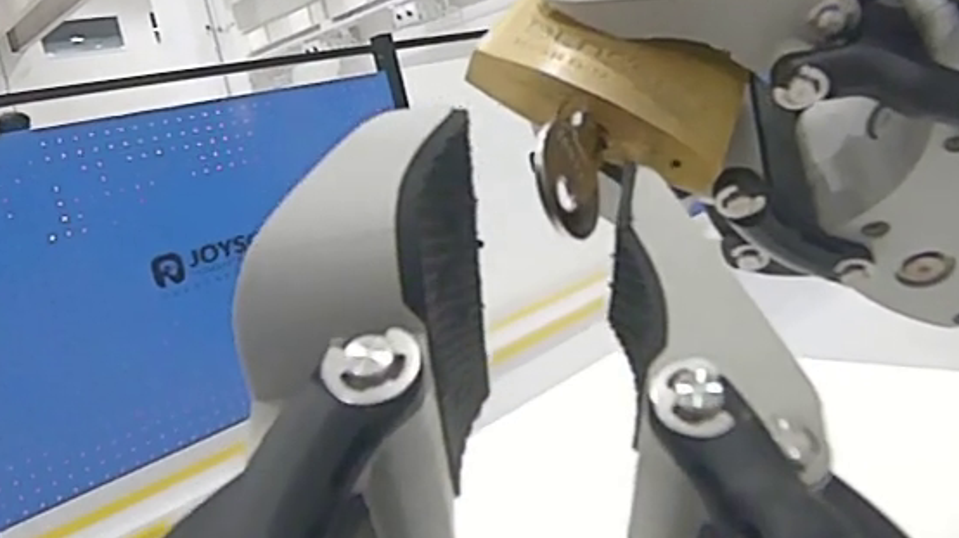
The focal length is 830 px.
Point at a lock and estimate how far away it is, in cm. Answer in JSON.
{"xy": [622, 80], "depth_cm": 13.9}
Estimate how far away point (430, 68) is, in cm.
293.0
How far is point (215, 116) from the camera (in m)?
2.354
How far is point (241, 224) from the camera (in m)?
2.380
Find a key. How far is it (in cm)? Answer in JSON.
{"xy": [566, 172], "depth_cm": 13.7}
